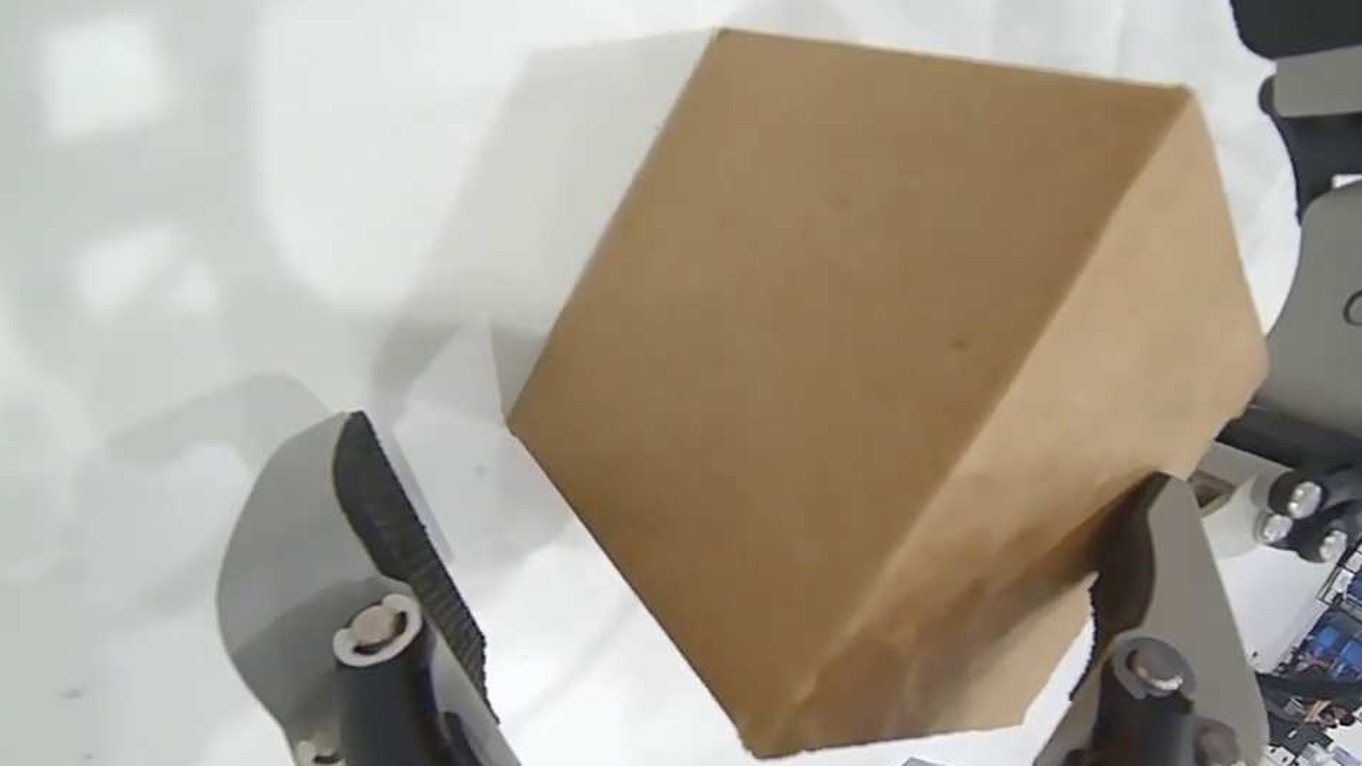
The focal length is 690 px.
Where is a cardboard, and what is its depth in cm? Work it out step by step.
Location: (888, 320)
Opposite edges: (677, 644), (1081, 78)
Size in pixels = √((1081 - 677)² + (644 - 78)²) = 695 px
Real size ≈ 8.5 cm
Depth = focal length × real size / size in pixels = 690 × 8.5 / 695 = 8.4 cm
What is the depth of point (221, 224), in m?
0.091
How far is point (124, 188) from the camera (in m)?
0.083
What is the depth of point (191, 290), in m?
0.093
